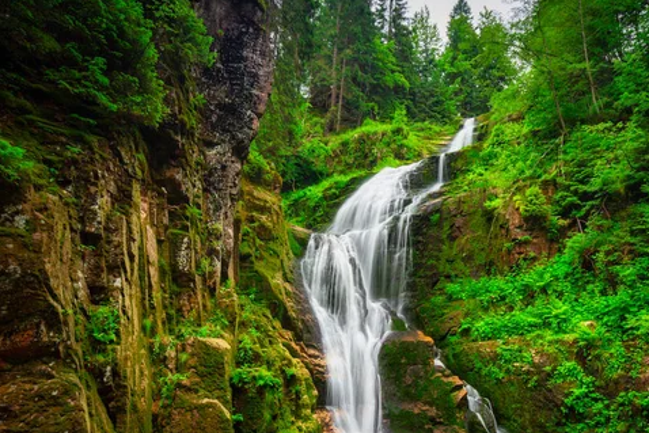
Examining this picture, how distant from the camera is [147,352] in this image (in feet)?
21.7

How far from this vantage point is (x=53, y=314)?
464 cm

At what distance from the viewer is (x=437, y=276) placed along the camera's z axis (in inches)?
570

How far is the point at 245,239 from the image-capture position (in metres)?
12.9

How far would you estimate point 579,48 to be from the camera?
14386mm

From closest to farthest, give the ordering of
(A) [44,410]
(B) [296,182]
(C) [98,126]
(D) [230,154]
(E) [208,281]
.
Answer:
(A) [44,410]
(C) [98,126]
(E) [208,281]
(D) [230,154]
(B) [296,182]

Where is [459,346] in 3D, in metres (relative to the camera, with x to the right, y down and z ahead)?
(4.04, 3.89, 11.47)

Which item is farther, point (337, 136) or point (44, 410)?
point (337, 136)

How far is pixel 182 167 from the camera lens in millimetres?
9178

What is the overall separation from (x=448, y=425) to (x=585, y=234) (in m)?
6.79

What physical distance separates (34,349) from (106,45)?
4.53 meters

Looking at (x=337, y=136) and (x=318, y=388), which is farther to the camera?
(x=337, y=136)

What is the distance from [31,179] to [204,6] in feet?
24.7

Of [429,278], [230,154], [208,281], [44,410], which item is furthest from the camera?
[429,278]

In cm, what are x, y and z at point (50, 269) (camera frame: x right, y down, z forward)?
(-316, 63, 486)

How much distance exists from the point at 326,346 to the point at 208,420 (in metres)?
6.06

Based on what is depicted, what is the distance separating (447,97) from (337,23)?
40.0 feet

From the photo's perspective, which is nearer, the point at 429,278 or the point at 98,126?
the point at 98,126

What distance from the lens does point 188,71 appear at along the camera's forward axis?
33.0 ft

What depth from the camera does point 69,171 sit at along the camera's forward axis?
5867mm

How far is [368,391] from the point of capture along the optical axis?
36.9 feet

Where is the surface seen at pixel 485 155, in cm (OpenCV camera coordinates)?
(785, -295, 1899)

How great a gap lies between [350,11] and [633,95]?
23725 millimetres
